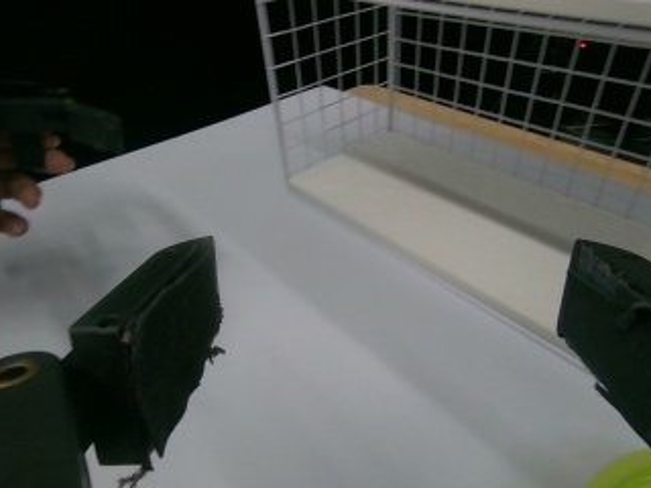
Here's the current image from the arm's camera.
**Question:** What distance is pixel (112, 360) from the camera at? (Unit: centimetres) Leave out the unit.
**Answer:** 6.3

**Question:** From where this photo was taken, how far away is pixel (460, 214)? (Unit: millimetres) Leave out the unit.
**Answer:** 376

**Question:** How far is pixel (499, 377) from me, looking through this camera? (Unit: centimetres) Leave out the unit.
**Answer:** 26.6

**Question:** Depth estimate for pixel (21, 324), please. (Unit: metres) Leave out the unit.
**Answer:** 0.335

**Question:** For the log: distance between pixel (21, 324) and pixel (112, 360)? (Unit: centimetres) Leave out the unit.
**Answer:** 33.7

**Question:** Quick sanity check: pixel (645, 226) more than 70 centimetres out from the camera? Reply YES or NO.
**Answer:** NO

